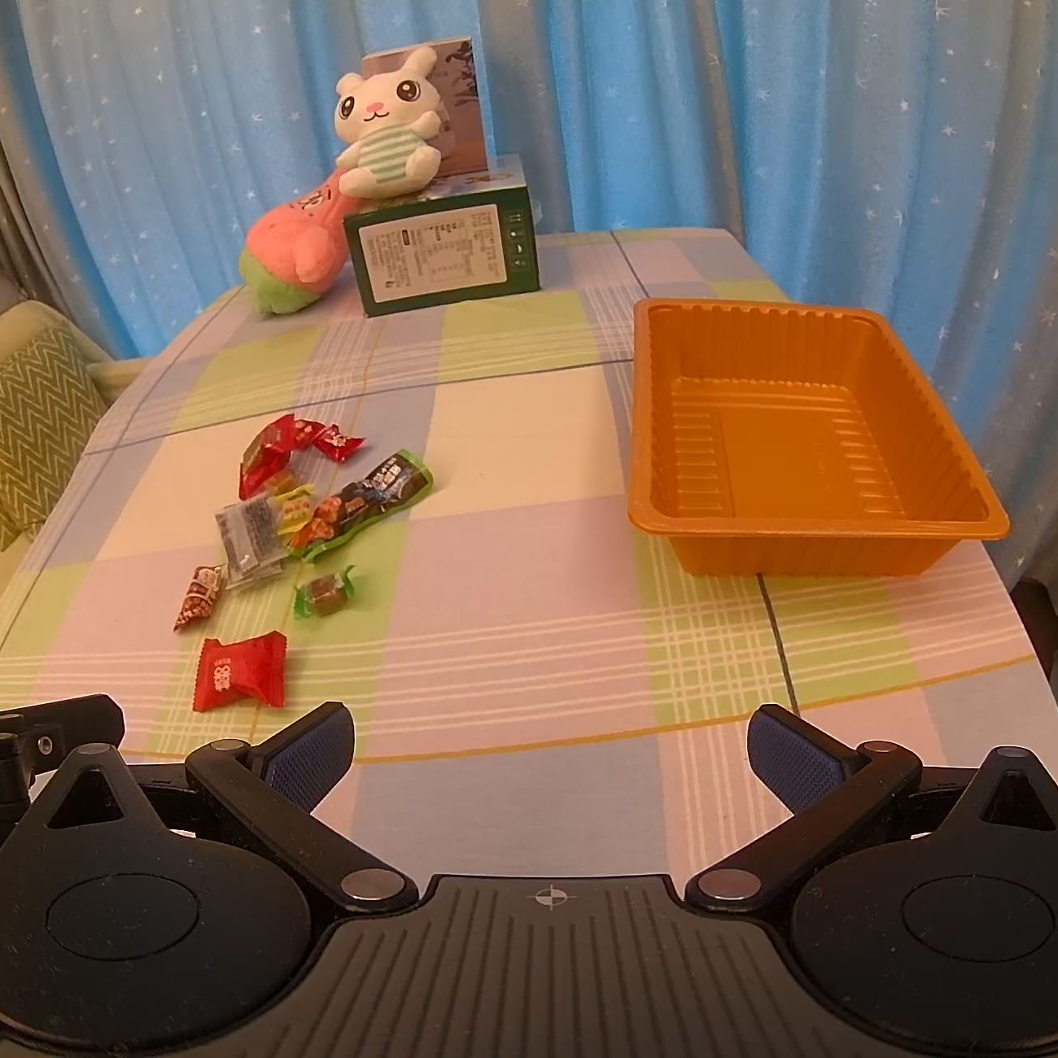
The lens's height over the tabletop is 273 millimetres.
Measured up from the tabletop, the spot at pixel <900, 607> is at 0 millimetres.
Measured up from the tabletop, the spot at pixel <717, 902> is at 208 millimetres.
